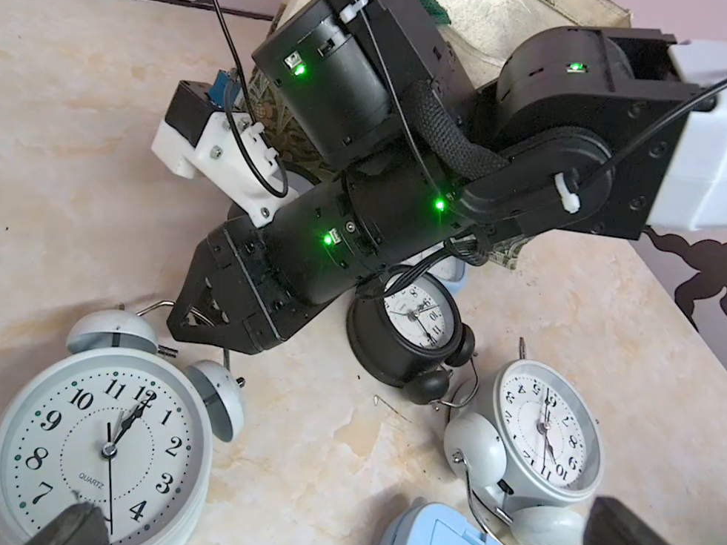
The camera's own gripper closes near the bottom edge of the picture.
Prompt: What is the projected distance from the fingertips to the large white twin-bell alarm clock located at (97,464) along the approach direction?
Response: approximately 11.5 cm

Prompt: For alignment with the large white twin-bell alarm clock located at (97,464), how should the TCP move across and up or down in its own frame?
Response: left 12.0 cm and down 11.4 cm

